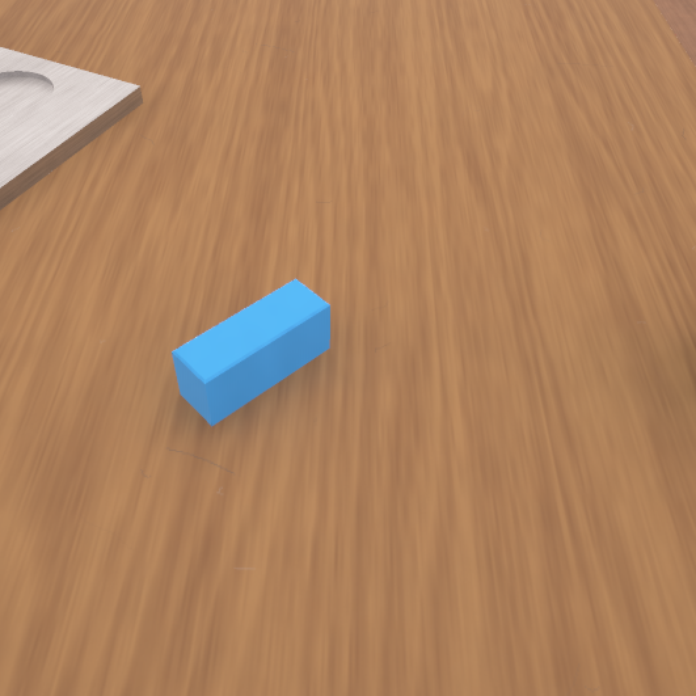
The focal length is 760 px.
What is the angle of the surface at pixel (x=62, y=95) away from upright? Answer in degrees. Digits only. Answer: 90
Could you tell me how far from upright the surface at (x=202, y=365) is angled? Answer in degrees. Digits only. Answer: 89
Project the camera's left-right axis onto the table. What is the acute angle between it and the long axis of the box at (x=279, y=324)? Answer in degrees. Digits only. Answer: 43
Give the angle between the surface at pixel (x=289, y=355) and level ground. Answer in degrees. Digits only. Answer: 90
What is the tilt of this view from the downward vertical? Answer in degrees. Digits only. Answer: 43
